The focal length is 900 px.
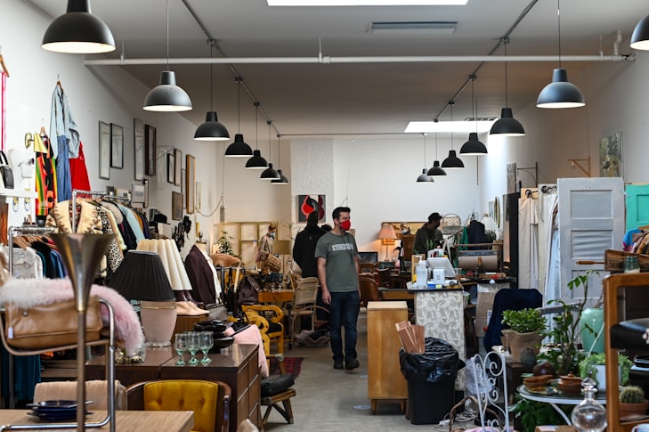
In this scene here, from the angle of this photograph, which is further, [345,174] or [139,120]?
[345,174]

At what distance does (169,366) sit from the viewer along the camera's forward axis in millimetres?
5256

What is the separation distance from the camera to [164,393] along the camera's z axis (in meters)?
4.89

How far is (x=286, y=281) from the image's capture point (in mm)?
14769

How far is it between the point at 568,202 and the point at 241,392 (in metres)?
4.74

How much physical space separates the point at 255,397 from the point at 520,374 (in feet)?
5.80

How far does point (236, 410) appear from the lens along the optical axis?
205 inches

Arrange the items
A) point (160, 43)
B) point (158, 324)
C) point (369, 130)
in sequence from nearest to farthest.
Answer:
point (158, 324) < point (160, 43) < point (369, 130)

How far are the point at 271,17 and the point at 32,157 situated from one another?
104 inches

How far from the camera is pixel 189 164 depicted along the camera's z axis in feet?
53.9

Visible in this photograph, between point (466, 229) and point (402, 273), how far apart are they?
1.44m

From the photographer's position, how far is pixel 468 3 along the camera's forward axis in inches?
326

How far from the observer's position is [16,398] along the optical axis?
20.8 feet

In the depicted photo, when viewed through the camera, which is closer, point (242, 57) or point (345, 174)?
point (242, 57)

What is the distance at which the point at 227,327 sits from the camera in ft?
20.8

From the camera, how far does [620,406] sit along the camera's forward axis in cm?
361

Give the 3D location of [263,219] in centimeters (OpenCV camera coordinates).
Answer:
(-140, 8, 2095)

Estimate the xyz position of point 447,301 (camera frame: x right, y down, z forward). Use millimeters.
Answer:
(1118, 777, 8167)

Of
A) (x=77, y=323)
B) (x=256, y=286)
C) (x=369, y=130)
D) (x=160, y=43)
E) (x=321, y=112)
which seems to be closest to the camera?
(x=77, y=323)

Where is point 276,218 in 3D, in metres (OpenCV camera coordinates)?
(-1.11, 0.06, 20.99)

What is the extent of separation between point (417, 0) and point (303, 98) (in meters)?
6.42

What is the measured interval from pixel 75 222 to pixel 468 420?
391cm

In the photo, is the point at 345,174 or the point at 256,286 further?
the point at 345,174
